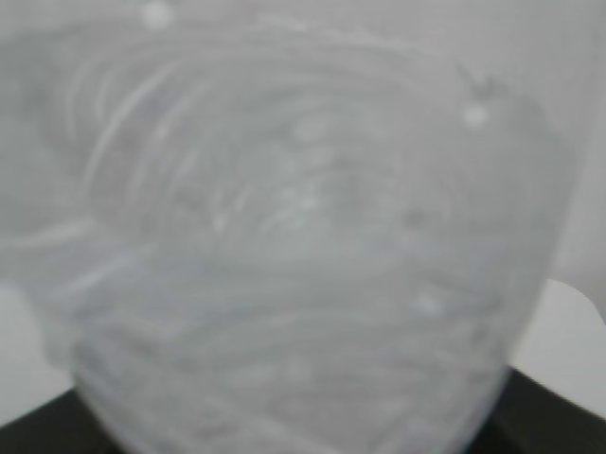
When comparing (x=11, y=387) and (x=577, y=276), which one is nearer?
(x=11, y=387)

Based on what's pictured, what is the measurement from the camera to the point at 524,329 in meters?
0.37

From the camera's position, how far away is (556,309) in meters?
0.40

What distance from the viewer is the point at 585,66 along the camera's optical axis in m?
0.35

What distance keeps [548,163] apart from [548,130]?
0.096ft

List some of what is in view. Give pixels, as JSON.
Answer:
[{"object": "bottle", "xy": [294, 237]}]

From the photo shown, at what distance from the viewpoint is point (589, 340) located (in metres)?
0.37

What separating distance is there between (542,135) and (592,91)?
47mm

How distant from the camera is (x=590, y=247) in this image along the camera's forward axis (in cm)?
42.7

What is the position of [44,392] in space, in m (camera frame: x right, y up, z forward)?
(-0.149, -0.105, 0.268)

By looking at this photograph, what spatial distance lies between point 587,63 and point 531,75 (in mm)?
39

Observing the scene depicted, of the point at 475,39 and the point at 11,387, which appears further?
the point at 475,39

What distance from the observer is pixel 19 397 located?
262 millimetres

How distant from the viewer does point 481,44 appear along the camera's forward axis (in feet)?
1.18

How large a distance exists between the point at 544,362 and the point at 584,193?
15.4 cm

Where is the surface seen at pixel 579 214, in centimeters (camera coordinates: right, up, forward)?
(24.3, -0.4, 41.4)

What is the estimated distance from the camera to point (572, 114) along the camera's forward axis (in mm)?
374
